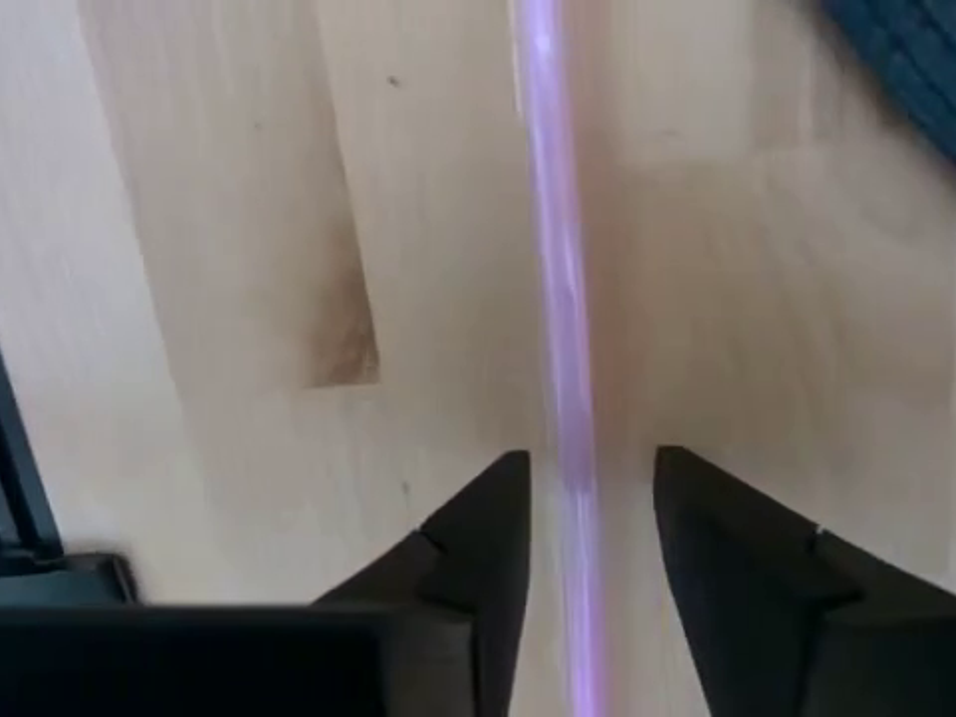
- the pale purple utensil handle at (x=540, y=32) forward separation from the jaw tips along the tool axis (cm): 1.4
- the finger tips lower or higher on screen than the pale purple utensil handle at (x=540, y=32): lower
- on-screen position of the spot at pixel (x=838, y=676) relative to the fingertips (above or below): below
